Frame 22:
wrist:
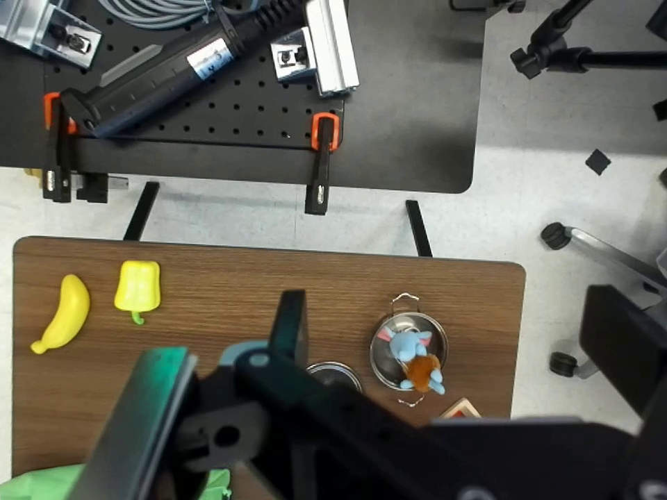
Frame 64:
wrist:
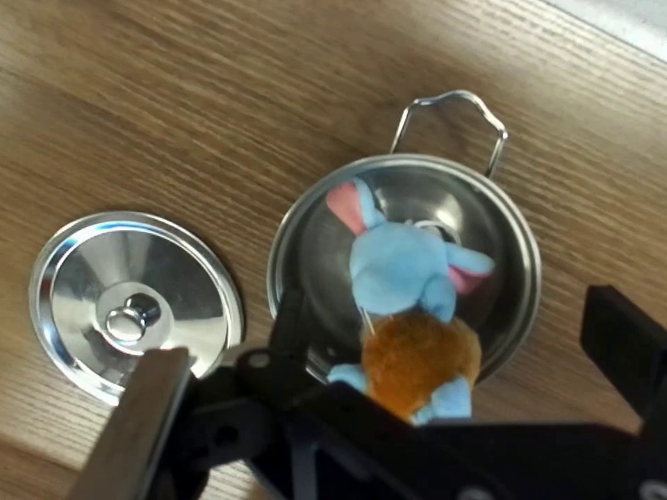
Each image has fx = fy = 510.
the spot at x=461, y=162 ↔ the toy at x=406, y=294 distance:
0.06 m.
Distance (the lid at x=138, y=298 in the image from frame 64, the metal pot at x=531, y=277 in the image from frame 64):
0.17 m.
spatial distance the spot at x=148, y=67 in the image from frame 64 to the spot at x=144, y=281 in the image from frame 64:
0.09 m.
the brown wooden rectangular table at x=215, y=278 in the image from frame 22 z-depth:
0.63 m.
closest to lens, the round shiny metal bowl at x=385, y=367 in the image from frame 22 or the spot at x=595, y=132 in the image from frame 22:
The round shiny metal bowl at x=385, y=367 in the image from frame 22.
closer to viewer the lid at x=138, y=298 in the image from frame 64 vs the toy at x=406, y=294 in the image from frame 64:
The toy.
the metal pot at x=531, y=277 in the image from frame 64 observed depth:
0.21 m.
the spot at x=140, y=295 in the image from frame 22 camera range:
0.61 m.
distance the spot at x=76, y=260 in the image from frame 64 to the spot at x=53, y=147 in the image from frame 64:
0.05 m.
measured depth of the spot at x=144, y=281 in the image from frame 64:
0.24 m.
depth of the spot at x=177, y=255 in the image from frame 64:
0.23 m.
